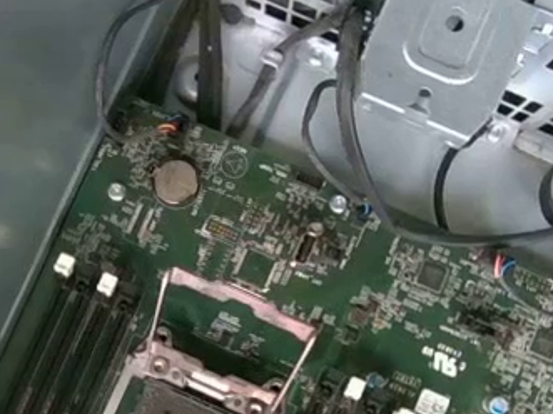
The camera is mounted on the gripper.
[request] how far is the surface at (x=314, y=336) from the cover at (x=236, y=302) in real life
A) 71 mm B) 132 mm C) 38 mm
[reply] C
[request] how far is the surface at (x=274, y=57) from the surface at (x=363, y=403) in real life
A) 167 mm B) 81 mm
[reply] A
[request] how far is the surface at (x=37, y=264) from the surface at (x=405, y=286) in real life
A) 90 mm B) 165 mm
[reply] B
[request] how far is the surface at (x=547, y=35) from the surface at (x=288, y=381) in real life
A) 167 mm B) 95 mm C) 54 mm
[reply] A
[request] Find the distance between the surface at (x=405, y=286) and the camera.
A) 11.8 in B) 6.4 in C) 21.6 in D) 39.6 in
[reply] A
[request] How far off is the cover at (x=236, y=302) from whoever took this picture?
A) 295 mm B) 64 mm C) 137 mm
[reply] A
